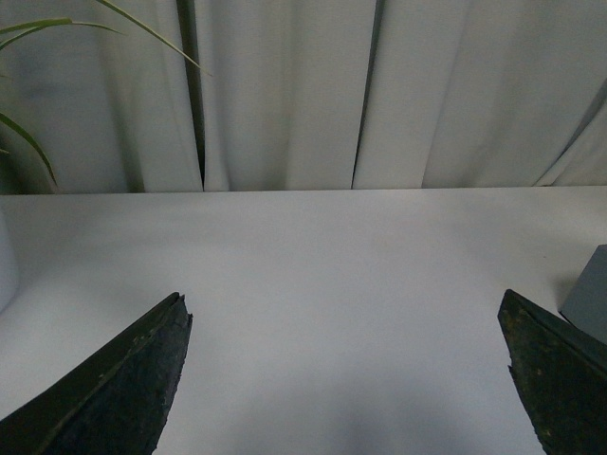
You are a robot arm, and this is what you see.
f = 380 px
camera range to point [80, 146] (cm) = 47.0
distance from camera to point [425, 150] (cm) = 50.8
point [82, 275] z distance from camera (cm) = 37.7
